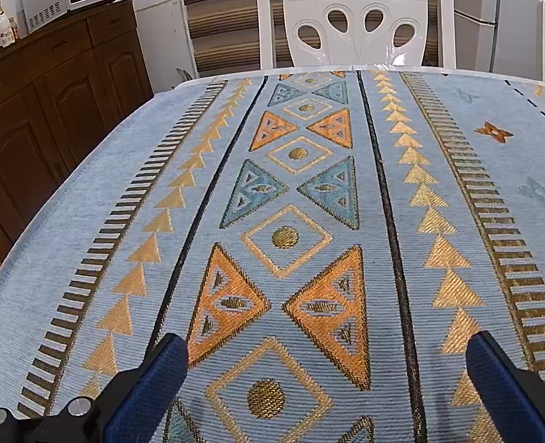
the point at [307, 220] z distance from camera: 22 cm
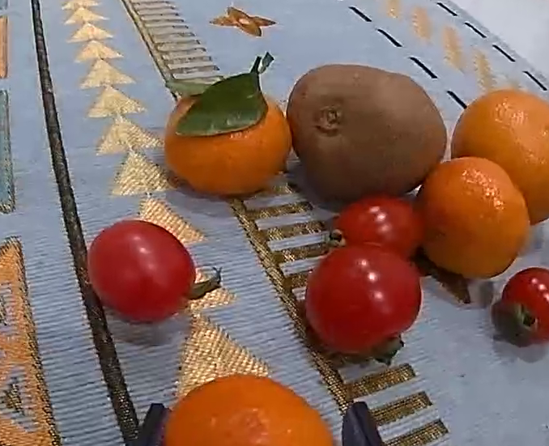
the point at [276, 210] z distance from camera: 19 cm
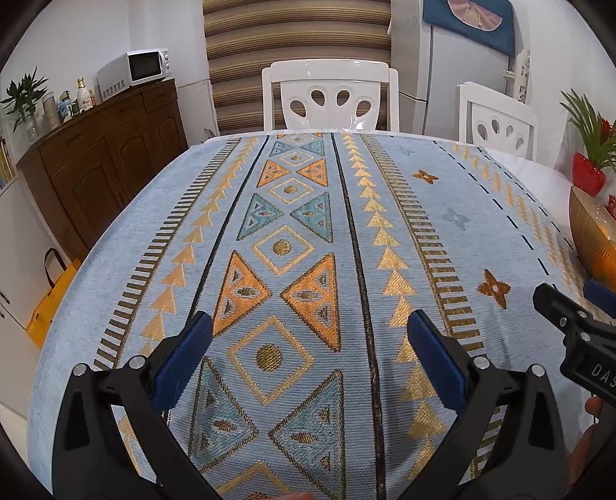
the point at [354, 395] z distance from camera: 12 cm
